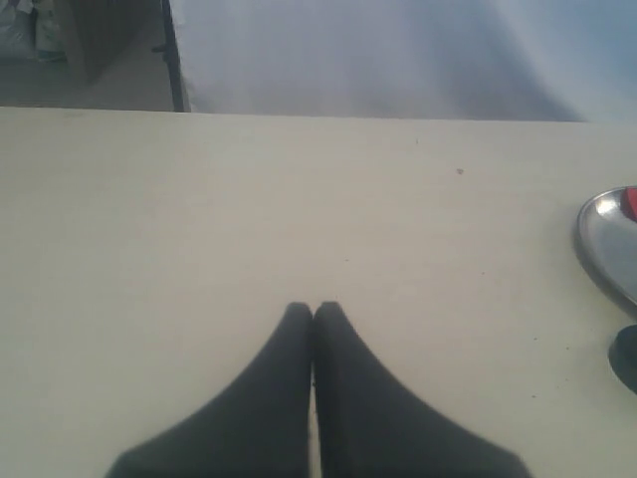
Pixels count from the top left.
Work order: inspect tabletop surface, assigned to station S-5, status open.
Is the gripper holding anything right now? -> No, it doesn't appear to be holding anything.
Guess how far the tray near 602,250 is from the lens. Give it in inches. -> 17.6 in
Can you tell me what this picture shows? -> It shows a mostly bare, light-coloured tabletop with dark gripper fingers at the bottom, a round silvery dish holding something red and a dark object at the right edge, and a pale sheet behind the table.
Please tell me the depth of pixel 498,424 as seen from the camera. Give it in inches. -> 11.8 in
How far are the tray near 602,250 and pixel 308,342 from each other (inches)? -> 17.2 in
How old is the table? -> I can't tell the table's age from a photo.
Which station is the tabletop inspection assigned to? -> Station S-5
